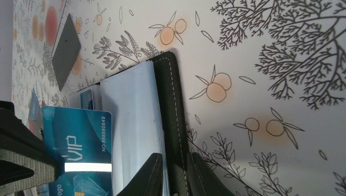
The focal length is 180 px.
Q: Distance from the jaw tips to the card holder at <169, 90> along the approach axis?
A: ~2.1 centimeters
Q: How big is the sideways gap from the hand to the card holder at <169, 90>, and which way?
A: 0.5 centimeters left
